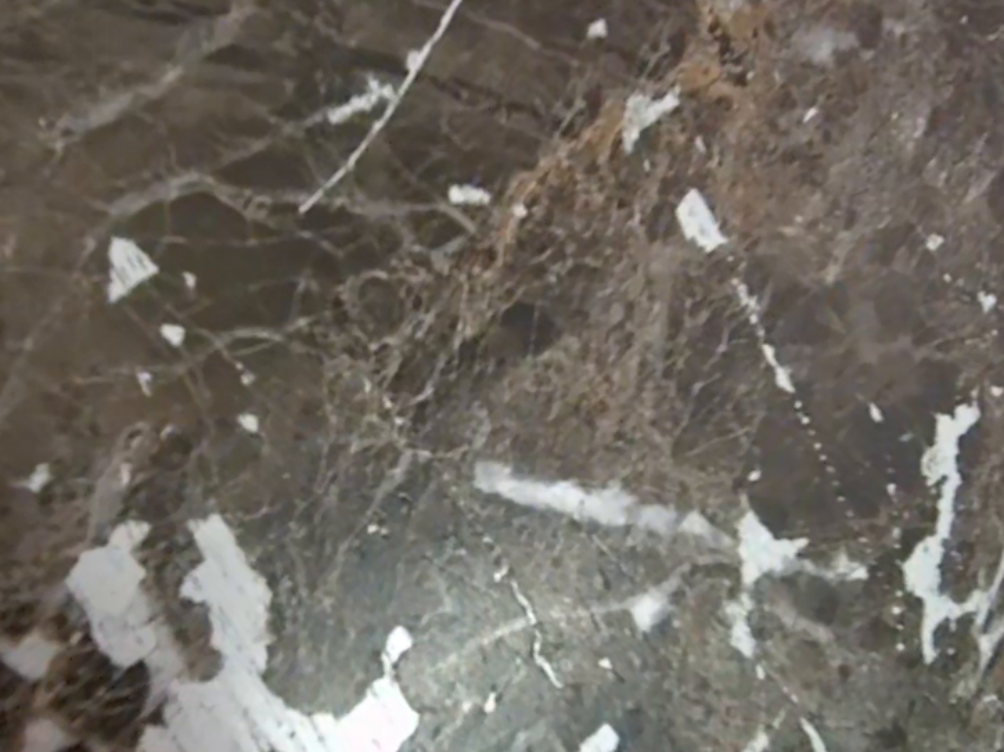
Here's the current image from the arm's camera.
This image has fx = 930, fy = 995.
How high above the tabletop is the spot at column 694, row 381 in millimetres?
Its height is 0mm.

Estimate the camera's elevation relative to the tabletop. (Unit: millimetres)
The camera is at 121mm.

